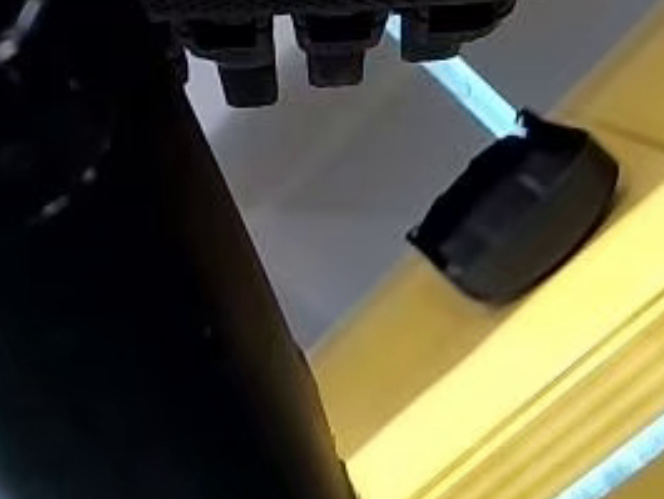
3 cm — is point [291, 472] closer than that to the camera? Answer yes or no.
no

